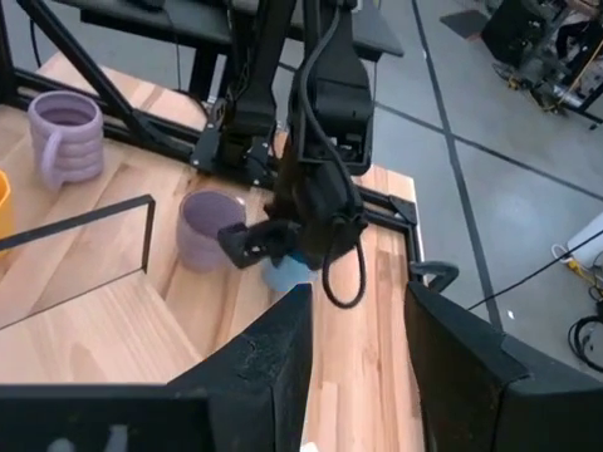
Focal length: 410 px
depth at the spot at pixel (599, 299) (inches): 93.8
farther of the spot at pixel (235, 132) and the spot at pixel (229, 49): spot at pixel (229, 49)
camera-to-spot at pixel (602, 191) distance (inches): 136.0
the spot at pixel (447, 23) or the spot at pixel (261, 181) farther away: spot at pixel (447, 23)
